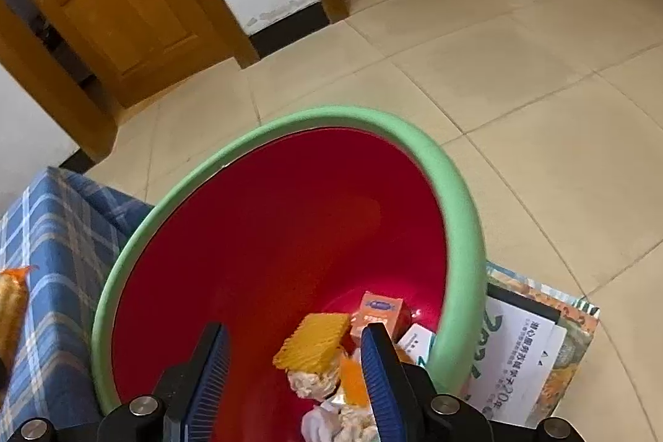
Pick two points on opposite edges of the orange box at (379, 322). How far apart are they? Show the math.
Physical size: about 5.4 cm
Endpoints: (352, 317), (405, 328)
Size in the image = sqrt((405 - 352)^2 + (328 - 317)^2) = 54 px
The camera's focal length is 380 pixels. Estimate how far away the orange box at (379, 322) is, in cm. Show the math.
Depth = focal length * physical size / size in the image = 380 * 5.4 / 54 = 38.0 cm
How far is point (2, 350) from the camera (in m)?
0.13
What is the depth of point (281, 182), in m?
0.29
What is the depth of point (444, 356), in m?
0.13
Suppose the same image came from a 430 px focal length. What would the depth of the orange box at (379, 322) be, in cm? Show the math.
Depth = focal length * physical size / size in the image = 430 * 5.4 / 54 = 43.0 cm
